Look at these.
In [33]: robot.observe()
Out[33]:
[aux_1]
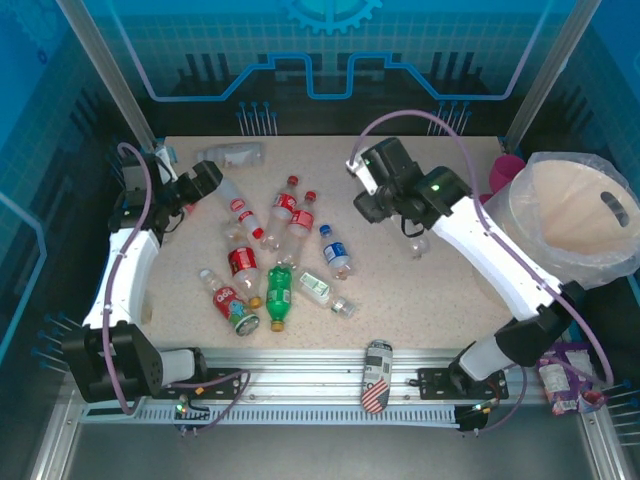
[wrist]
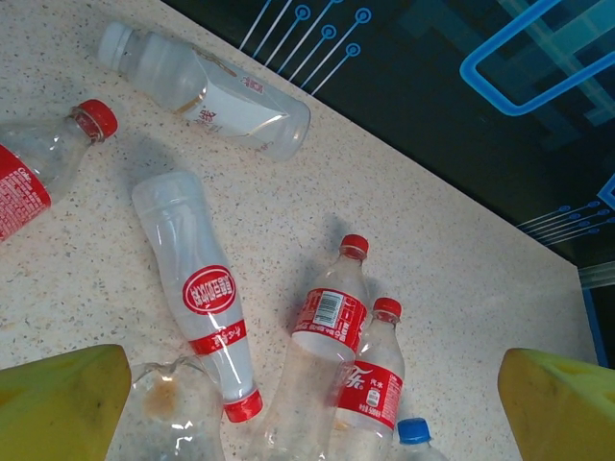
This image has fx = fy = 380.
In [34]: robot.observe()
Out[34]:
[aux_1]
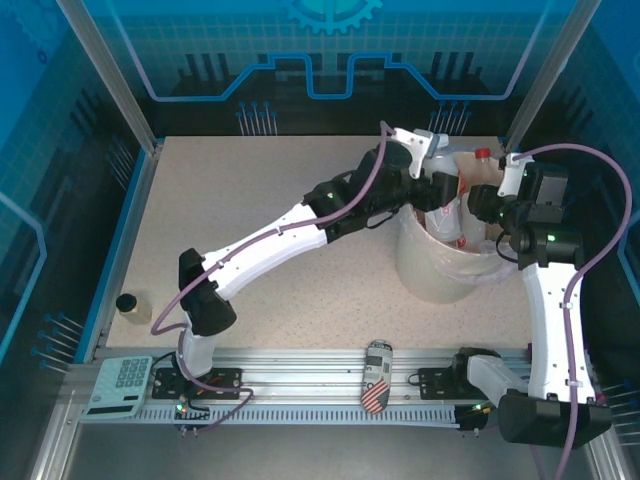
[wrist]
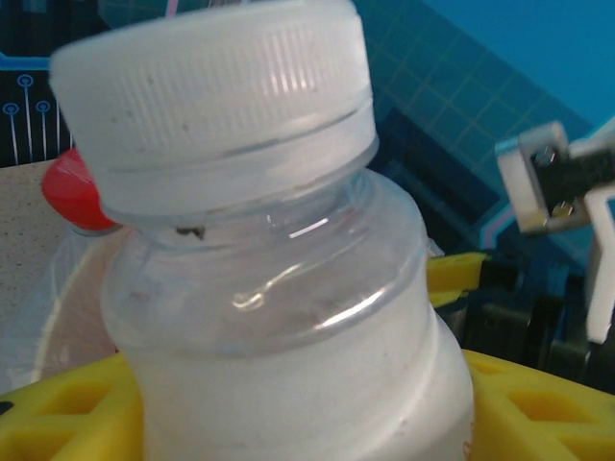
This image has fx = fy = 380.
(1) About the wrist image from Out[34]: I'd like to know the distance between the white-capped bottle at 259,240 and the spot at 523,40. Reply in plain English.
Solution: Close to 17.1in.
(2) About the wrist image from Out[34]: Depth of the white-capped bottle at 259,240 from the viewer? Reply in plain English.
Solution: 2.3in, roughly.
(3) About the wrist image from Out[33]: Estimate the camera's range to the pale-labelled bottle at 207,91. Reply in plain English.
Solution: It's about 13.3in away.
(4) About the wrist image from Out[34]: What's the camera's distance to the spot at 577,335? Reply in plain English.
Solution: The spot at 577,335 sits about 4.8in away.
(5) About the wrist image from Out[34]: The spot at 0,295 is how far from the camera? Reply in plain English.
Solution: 16.0in or so.
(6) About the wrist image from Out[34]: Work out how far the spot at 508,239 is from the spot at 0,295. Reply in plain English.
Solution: approx 22.9in
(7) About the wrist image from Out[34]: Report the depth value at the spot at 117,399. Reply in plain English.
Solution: 2.5in.
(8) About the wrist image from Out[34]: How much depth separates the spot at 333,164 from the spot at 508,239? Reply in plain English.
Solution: 15.0in farther.
